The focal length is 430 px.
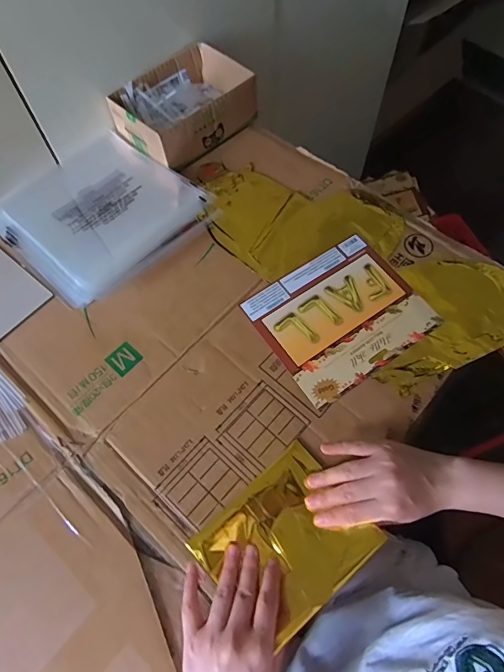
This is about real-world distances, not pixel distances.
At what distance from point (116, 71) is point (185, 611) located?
712 millimetres

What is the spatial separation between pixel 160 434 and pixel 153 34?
59.5 cm

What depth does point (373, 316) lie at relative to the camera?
52.5 centimetres

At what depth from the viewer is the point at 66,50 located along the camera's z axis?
59.4 centimetres

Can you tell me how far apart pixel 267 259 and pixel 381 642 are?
42.4cm

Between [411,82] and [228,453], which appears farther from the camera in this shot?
[411,82]

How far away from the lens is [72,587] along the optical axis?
0.408 metres

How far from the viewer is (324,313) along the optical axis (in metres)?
0.527

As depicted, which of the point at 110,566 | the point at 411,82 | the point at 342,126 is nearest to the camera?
the point at 110,566

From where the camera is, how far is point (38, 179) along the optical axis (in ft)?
2.075

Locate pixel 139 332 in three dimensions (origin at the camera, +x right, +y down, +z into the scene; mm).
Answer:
(-138, -4, 523)

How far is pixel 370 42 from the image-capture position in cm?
121.7

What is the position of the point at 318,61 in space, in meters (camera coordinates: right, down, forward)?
(0.209, -0.863, 1.346)

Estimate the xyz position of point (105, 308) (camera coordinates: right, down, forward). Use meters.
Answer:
(-0.185, -0.035, 0.538)

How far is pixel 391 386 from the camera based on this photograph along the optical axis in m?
0.491

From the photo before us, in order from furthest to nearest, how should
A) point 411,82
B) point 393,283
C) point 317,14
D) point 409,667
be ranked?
point 411,82, point 317,14, point 393,283, point 409,667

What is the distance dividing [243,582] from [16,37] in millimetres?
696

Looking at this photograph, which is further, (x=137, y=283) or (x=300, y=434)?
(x=137, y=283)

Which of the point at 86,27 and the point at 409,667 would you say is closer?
the point at 409,667

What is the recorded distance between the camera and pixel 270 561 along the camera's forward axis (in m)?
0.408

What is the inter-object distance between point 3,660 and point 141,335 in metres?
0.334

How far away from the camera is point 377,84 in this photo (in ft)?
4.260

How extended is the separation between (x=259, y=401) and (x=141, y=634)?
24.5cm
